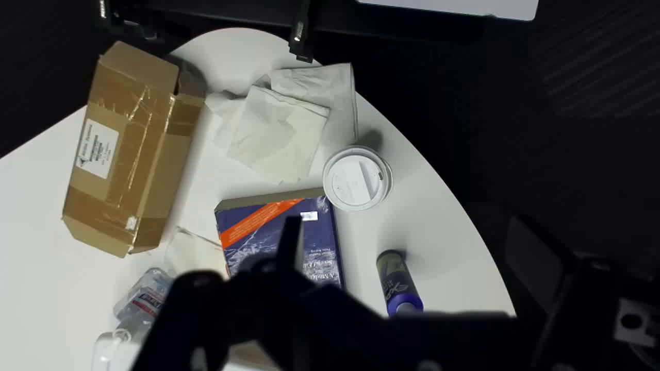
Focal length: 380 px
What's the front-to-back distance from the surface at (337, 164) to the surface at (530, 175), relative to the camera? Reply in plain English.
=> 1000 mm, approximately.
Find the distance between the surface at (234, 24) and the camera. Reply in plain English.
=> I'd say 561 mm.
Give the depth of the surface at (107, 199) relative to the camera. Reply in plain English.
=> 596 mm, roughly.
